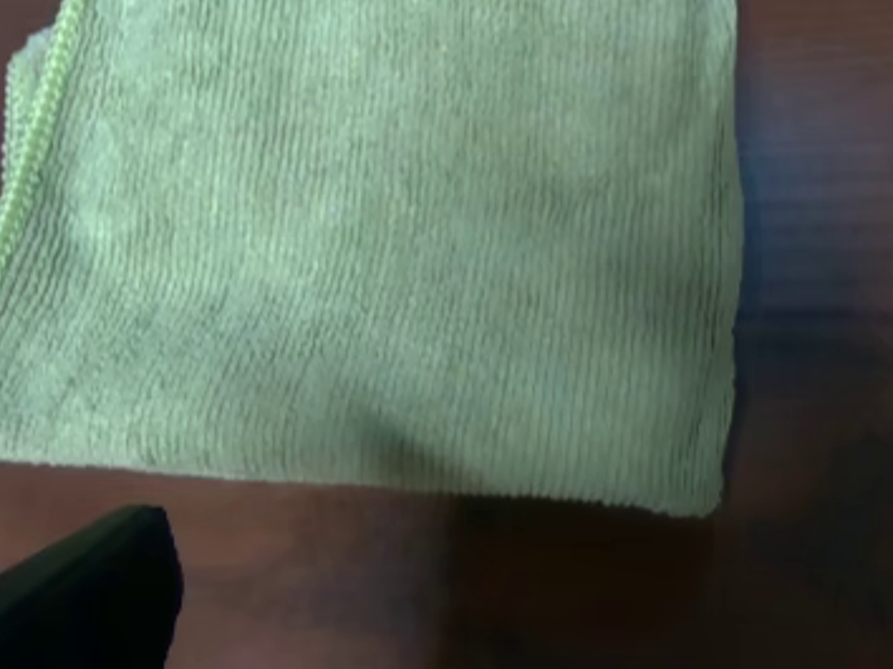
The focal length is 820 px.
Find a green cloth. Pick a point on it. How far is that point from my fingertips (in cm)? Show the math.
Where the fingertips would meet: pixel (528, 540), depth ≈ 9.5 cm
Green cloth: pixel (364, 248), depth ≈ 15.7 cm
Ahead = object depth − fingertip depth = 15.7 − 9.5 = 6.2 cm
Right of the fingertips ≈ -3.2 cm
Down from the fingertips ≈ -3.4 cm
Distance = √(ahead² + right² + down²) = √(6.2² + (-3.2)² + (-3.4)²) = 7.8 cm
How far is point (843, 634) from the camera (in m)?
0.15
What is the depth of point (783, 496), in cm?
16.9
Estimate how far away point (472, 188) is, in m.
0.16
